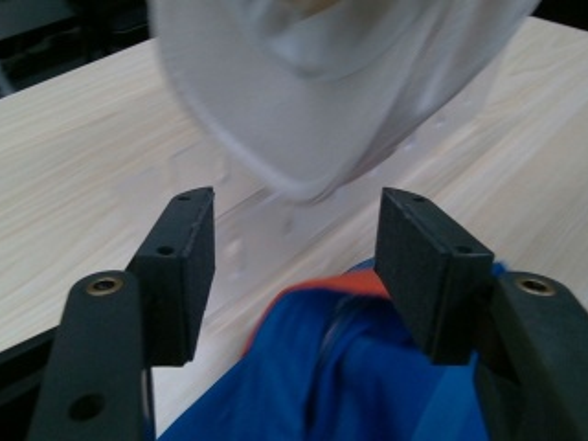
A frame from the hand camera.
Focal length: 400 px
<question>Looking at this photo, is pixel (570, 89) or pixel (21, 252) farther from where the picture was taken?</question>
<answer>Pixel (570, 89), I'd say.</answer>
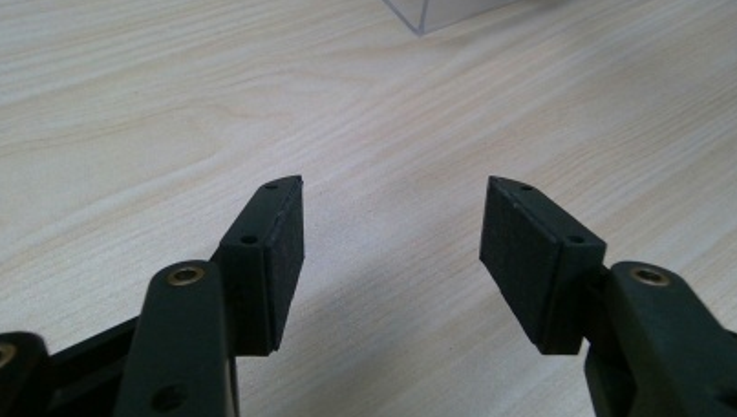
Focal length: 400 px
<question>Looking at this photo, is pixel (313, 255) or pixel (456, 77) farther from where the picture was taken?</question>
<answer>Pixel (456, 77), I'd say.</answer>
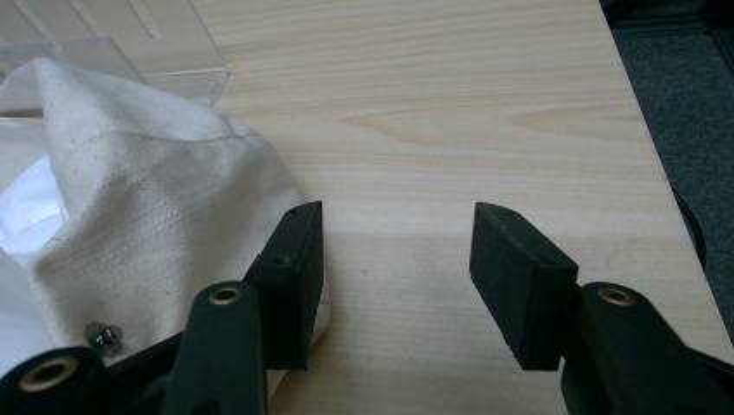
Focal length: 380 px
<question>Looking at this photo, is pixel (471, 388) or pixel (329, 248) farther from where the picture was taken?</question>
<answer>Pixel (329, 248), I'd say.</answer>
